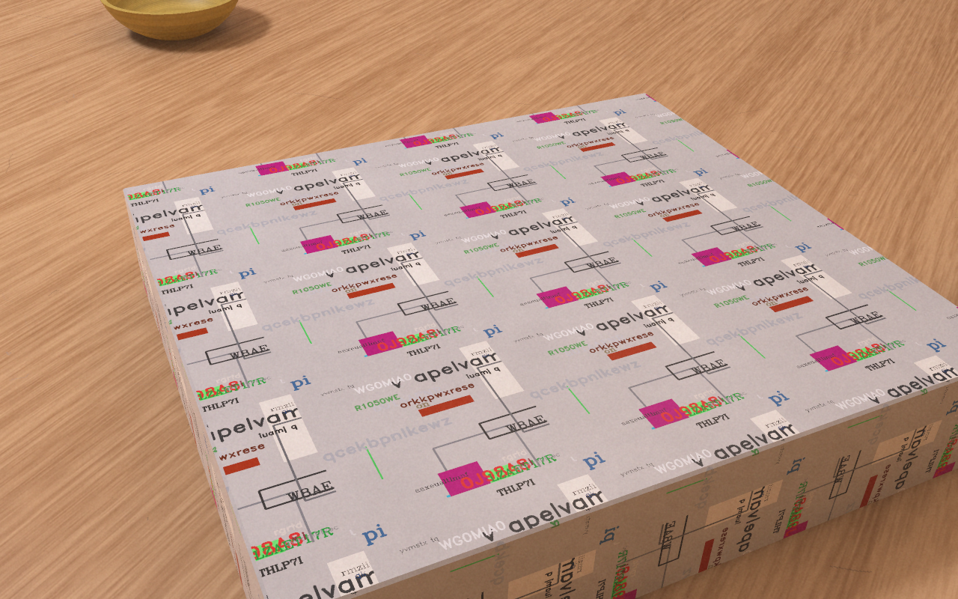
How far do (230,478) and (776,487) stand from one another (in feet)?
0.458

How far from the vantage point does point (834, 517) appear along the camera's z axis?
278 millimetres

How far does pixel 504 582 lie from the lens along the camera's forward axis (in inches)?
8.82

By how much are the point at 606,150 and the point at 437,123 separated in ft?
0.452

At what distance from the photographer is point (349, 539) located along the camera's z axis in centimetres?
21.5

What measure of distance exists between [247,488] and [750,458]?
0.403 ft

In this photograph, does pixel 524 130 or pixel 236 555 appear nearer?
pixel 236 555

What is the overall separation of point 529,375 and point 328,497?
0.067 meters

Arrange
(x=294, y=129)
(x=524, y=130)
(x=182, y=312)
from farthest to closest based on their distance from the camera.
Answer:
(x=294, y=129), (x=524, y=130), (x=182, y=312)

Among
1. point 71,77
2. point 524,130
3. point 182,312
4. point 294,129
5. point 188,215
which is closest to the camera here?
point 182,312

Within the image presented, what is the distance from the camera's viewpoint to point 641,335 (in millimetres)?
278

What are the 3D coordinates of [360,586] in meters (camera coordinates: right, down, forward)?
(-0.025, 0.061, 0.205)

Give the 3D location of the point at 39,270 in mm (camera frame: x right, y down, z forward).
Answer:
(-170, -11, 373)

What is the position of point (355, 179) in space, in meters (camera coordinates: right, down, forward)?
(-0.045, -0.044, 0.350)

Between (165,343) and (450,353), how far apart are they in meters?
0.108

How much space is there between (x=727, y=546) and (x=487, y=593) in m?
0.075

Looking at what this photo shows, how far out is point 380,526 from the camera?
218 mm

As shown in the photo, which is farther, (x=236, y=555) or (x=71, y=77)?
(x=71, y=77)

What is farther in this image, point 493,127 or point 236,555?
point 493,127

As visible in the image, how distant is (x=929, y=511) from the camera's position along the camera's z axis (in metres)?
0.282

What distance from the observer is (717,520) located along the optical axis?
0.822 feet

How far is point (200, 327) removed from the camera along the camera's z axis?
277 millimetres

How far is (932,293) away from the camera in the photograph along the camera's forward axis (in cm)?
29.9
